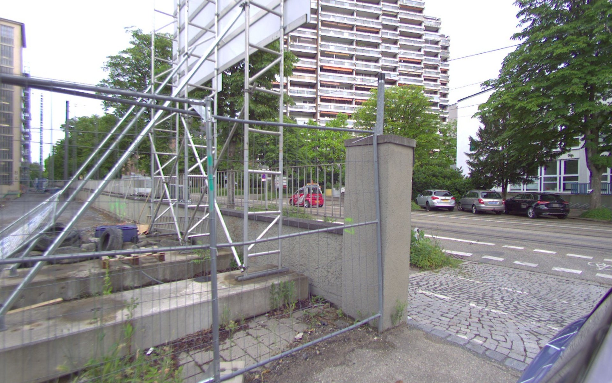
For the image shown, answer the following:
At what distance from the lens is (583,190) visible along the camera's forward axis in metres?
26.4

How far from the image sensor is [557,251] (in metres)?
8.18

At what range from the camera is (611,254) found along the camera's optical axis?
786cm

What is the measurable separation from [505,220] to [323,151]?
3335 cm

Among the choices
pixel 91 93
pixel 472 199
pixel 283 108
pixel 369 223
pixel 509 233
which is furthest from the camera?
pixel 472 199

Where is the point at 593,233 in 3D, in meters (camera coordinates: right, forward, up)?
(10.29, 11.16, -1.56)

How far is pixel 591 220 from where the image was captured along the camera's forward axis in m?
16.4

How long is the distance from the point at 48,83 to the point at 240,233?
4.10 meters

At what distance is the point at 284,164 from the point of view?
417 centimetres

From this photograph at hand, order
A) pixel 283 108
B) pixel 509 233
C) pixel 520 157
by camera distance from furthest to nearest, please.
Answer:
pixel 520 157 > pixel 509 233 > pixel 283 108

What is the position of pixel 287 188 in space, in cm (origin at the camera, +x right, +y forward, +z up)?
(-22, 480, -1)

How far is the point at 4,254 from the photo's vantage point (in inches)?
183

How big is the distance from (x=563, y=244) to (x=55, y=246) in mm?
11970

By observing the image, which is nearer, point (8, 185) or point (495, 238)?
point (495, 238)

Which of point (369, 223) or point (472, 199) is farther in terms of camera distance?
point (472, 199)

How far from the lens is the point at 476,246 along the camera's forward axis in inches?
351

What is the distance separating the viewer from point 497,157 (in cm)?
2304

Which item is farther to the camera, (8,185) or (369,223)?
(8,185)

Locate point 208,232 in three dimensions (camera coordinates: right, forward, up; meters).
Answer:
(-1.65, 5.61, -0.76)

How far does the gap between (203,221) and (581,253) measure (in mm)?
9272

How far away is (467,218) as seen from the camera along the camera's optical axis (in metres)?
16.4

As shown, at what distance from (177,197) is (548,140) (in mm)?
24574

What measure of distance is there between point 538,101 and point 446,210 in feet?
28.2
